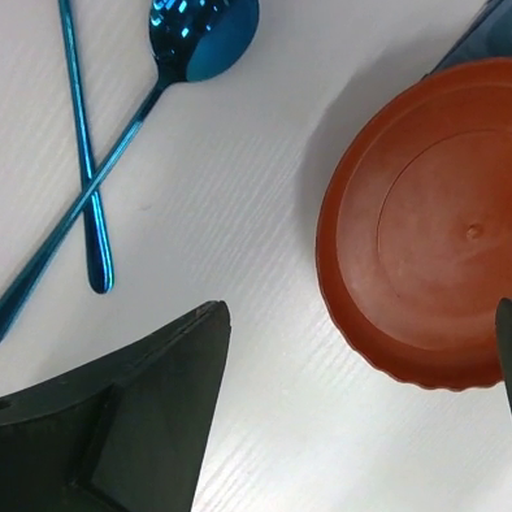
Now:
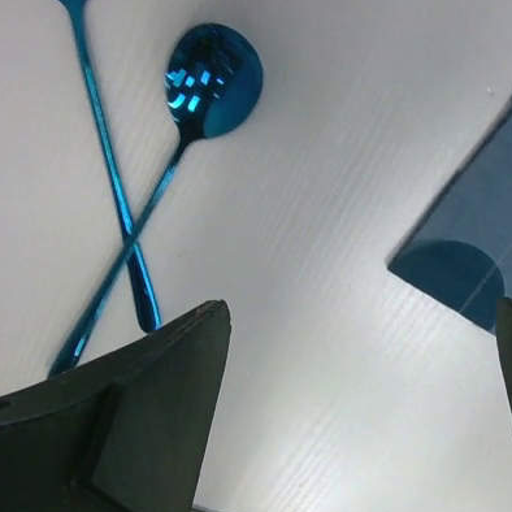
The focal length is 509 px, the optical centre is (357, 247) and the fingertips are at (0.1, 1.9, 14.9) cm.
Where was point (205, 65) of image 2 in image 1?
out of view
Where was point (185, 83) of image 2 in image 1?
[177, 8]
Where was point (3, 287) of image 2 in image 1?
out of view
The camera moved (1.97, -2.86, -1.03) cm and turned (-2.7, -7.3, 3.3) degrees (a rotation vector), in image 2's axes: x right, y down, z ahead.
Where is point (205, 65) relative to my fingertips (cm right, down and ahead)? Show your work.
In image 1: out of view, so can't triangulate
Depth ≈ 19.8 cm
Right of the camera = (x − centre x) × depth ÷ focal length = (205 − 357) × 19.8 ÷ 509 = -5.9 cm
Down from the camera = (y − centre y) × depth ÷ focal length = (65 − 247) × 19.8 ÷ 509 = -7.1 cm
From the fingertips = (right, down, depth) − fingertips = (-5.9, -7.1, 19.8) − (0.1, 1.9, 14.9) = (-6.0, -9.0, 4.9) cm
Is that point where the fingertips would close? no
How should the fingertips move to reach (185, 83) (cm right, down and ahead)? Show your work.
In image 1: (177, 8)
Lens distortion: small
With the camera's turn undone = (177, 8) rotated by (2.7, 7.3, -3.3) degrees = (230, -3)
Disparity in y = -3 − 83 = -86 px
Pixels from centre = -3 − 247 = -250 px
Depth = (focal length × move down − pixels from centre × move ahead) ÷ disparity = (509 × (-2.86) − (-250) × (-1.03)) ÷ (-86) = (-1455.74 − 257.5) ÷ (-86) = -1713.24 ÷ (-86) = 19.9 cm
Right of the camera = (x − centre x) × depth ÷ focal length = (185 − 357) × 19.9 ÷ 509 = -6.7 cm
Down from the camera = (y − centre y) × depth ÷ focal length = (83 − 247) × 19.9 ÷ 509 = -6.4 cm
From the fingertips = (right, down, depth) − fingertips = (-6.7, -6.4, 19.9) − (0.1, 1.9, 14.9) = (-6.8, -8.3, 5.0) cm
Is that point where the fingertips would close? no
